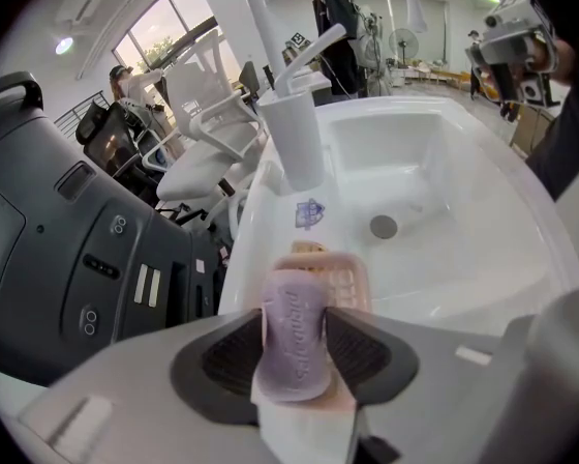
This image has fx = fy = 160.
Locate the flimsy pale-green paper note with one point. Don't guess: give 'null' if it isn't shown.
null
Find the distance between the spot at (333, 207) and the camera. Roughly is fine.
approx. 18 centimetres
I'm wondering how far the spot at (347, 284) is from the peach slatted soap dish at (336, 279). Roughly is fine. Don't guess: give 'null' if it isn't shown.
approx. 1 centimetre
